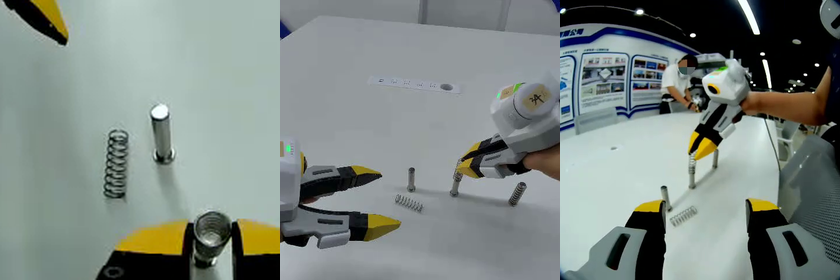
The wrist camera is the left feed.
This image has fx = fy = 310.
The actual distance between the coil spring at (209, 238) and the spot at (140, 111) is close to 0.16m.
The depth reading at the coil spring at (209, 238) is 0.12m.
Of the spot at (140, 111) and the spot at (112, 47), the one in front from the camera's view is the spot at (140, 111).
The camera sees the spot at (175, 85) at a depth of 0.27m.
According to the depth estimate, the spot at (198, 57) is 0.29m from the camera.
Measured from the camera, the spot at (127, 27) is 0.32m away.
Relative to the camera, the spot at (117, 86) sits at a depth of 0.28m.
